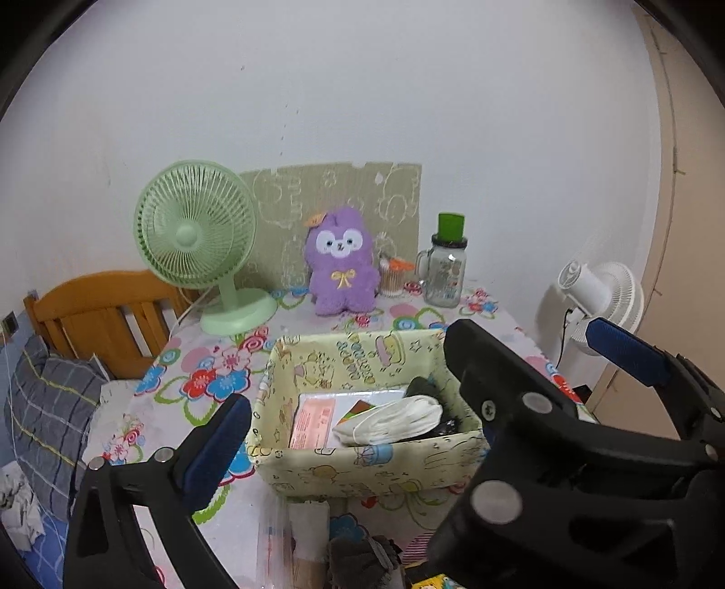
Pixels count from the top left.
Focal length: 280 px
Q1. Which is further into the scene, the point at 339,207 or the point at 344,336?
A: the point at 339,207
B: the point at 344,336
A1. A

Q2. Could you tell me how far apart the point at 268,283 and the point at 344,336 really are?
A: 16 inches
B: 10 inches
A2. A

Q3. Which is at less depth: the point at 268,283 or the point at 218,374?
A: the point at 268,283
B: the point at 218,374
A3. B

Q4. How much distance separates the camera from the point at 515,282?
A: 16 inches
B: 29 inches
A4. B

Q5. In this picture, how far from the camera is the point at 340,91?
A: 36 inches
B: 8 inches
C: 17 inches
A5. C

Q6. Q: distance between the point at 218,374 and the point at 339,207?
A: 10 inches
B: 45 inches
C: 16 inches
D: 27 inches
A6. C

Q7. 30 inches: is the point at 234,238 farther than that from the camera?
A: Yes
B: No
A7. B

